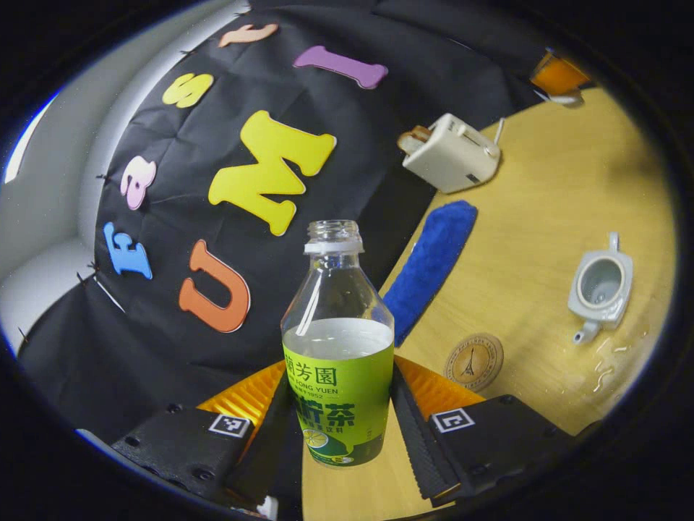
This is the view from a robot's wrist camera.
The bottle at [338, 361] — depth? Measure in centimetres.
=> 8.5 centimetres
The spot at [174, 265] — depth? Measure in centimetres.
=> 57.9 centimetres
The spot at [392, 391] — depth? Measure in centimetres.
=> 10.4 centimetres
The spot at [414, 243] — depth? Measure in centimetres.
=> 54.6 centimetres
